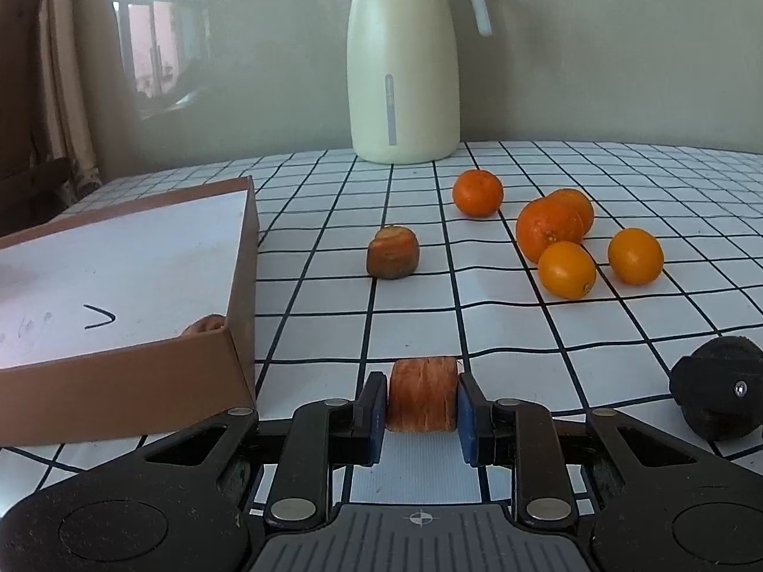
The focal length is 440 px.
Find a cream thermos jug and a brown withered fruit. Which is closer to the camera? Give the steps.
Cream thermos jug: at (403, 57), depth ≈ 42.5 cm
Brown withered fruit: at (393, 254), depth ≈ 25.5 cm
Depths: 25.5 < 42.5
Closer to the camera: brown withered fruit
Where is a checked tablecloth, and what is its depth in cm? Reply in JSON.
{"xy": [713, 226], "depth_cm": 31.7}
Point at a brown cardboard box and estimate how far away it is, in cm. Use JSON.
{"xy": [102, 279], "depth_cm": 26.7}
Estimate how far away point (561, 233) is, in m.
0.246
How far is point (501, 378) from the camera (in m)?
0.184
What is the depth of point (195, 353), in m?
0.142
